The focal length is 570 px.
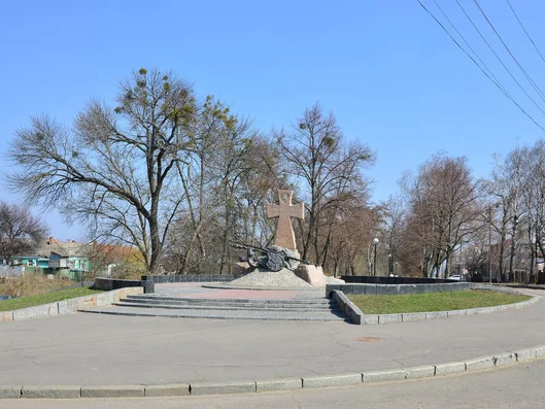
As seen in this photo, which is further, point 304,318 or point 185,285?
point 185,285

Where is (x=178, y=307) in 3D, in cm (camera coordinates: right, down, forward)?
(-288, 316, 1744)

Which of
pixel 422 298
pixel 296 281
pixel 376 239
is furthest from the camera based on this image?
pixel 376 239

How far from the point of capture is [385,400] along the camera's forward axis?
7.25 m

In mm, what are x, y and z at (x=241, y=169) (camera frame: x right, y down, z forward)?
(-2234, -2529, 41042)

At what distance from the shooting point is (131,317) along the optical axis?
1592 cm

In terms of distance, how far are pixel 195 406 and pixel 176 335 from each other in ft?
18.5

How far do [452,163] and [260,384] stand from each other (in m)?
46.0

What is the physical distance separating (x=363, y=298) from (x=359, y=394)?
10.8 meters

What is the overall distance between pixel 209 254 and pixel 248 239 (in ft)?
13.2

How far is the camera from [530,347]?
10.9m

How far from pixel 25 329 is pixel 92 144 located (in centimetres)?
2164

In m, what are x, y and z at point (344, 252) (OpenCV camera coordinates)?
(7.69, 5.16, 60.74)

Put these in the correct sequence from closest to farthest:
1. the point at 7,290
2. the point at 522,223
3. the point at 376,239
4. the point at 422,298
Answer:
1. the point at 422,298
2. the point at 7,290
3. the point at 376,239
4. the point at 522,223

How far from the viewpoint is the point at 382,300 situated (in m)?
18.0

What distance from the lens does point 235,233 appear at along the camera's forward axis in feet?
140

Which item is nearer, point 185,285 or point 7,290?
point 185,285

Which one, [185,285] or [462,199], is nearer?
[185,285]

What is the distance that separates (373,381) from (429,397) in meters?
1.08

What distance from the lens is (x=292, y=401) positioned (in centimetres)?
722

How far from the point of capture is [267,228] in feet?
163

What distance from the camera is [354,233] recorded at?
161ft

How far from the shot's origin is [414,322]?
14.9 m
